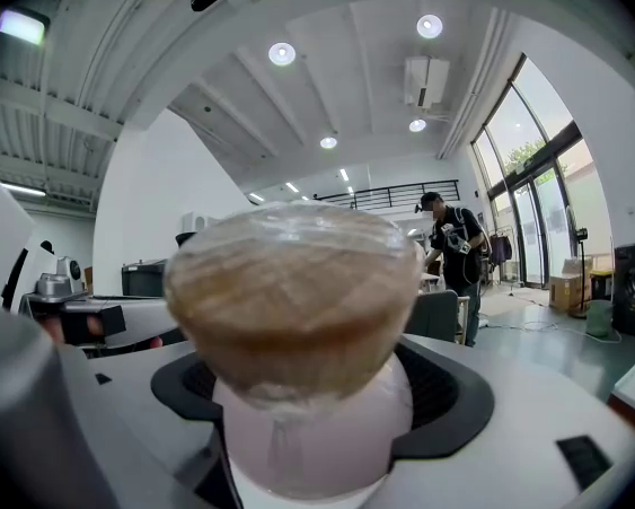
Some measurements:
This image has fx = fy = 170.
Estimate the camera's range to the point at 388,177. -> Around 15.3 ft
What is the distance between the camera and the point at 261,111? -> Around 11.0 ft
Find the real distance, not the image one, between the point at 440,133 and the point at 300,129. -> Around 13.9 ft
the point at 266,148 further than 20 ft from cam -> Nope
Depth estimate for the point at 391,205, please. -> Around 15.3 ft
Now find how far the point at 266,148 is from the point at 209,145. -> Around 5.5 ft
is the point at 440,133 further away than 6 ft from cam -> Yep
How far is the point at 209,145 from me, looking through this camera? -> Around 12.7 ft
